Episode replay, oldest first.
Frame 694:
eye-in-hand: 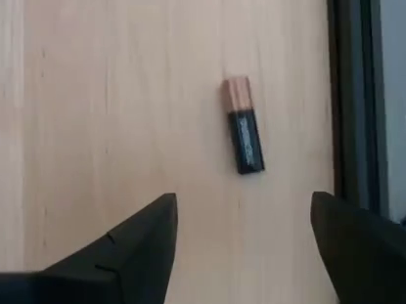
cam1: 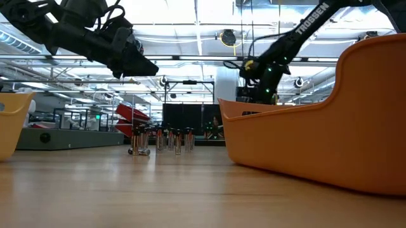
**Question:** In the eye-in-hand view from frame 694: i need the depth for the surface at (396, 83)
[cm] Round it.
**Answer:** 19 centimetres

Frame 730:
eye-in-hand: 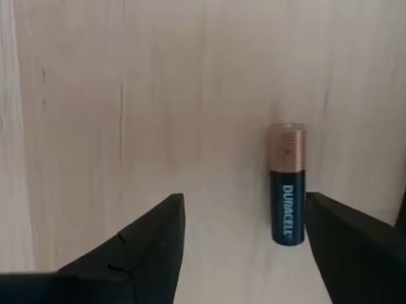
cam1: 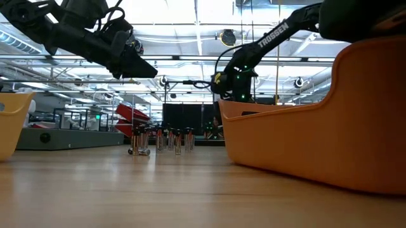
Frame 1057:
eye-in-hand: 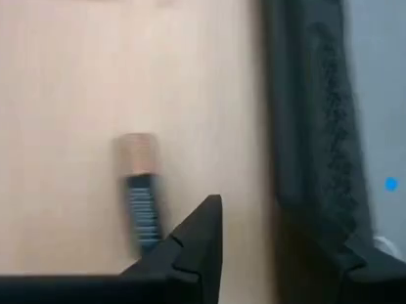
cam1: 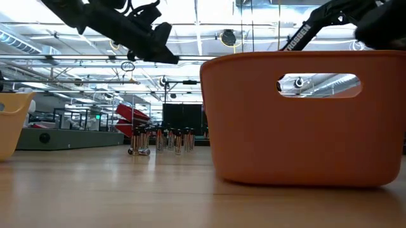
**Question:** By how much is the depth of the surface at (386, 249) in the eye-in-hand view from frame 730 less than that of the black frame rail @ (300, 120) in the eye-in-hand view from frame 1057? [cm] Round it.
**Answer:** 7 centimetres

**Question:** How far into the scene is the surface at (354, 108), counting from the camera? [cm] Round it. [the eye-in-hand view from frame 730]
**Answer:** 12 centimetres

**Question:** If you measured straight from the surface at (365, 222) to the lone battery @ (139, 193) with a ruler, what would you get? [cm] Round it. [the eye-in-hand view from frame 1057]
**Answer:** 9 centimetres

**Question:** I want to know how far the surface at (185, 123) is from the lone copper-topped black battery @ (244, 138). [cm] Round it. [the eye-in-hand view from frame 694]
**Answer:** 3 centimetres

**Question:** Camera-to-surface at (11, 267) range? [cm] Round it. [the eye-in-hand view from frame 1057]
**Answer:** 12 centimetres

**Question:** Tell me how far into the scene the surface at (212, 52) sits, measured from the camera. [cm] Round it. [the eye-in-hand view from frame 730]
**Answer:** 12 centimetres

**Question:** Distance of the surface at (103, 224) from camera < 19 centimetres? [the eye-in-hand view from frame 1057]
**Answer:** Yes

